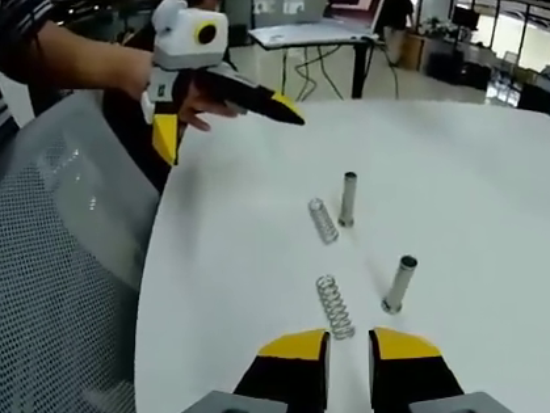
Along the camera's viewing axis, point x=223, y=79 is 29 centimetres out.
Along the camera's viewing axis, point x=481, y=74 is 344 centimetres out.
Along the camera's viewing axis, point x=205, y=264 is 25 centimetres out.
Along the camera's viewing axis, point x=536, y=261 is 20 centimetres out.
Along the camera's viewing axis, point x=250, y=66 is 366 centimetres out.
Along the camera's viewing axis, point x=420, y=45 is 365 centimetres out.
